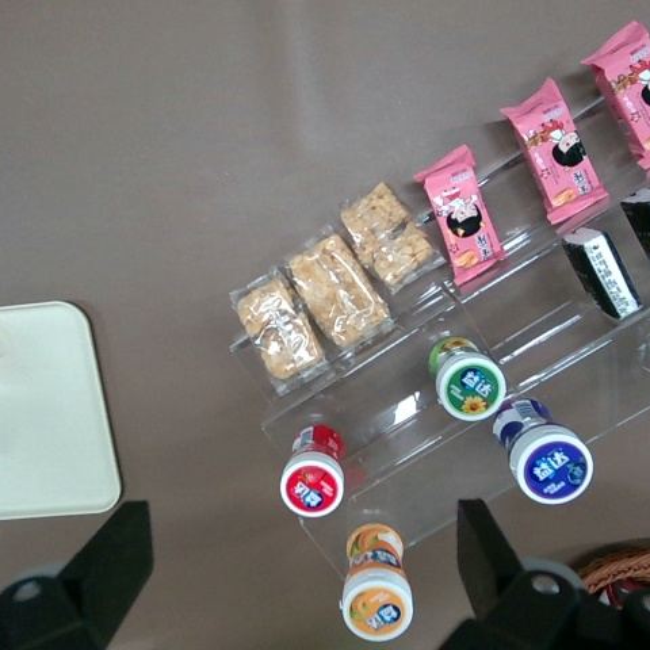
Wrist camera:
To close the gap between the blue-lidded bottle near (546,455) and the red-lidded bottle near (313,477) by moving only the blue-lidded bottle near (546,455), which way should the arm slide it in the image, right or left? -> left
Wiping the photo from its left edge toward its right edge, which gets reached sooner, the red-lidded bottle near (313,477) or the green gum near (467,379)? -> the red-lidded bottle
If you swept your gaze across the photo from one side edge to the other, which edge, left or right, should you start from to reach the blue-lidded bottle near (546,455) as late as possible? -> left
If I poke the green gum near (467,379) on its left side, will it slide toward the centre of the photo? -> no
